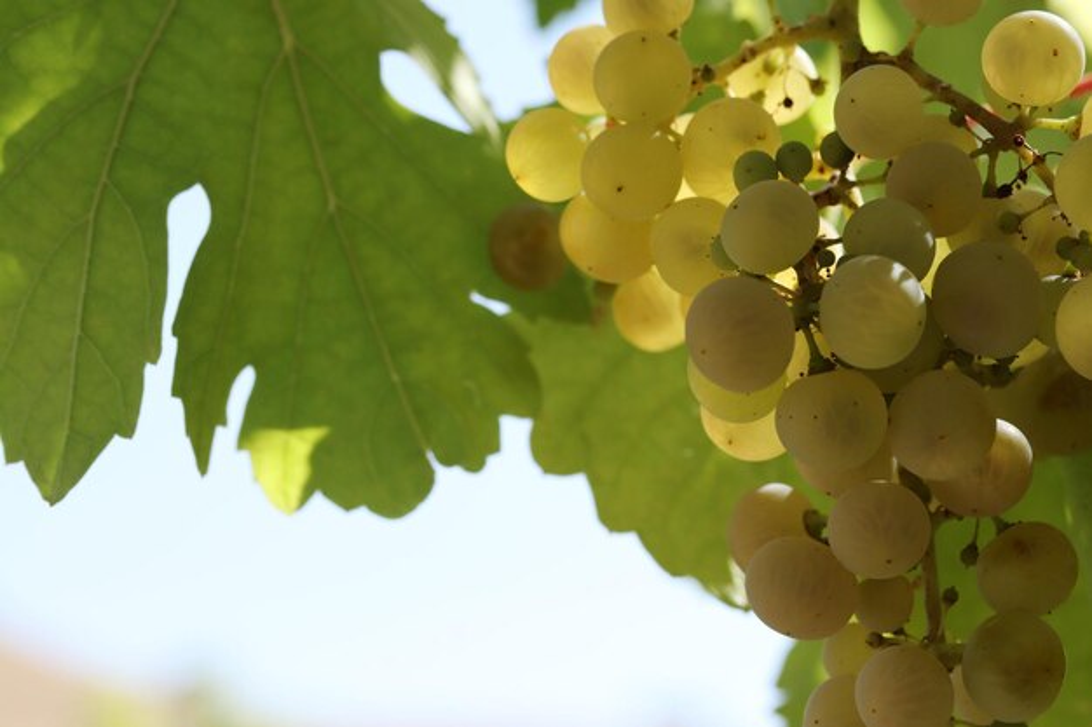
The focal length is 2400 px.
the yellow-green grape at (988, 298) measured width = 15 mm
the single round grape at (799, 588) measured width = 15 mm
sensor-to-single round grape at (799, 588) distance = 302 mm
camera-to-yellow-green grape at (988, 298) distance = 297 mm
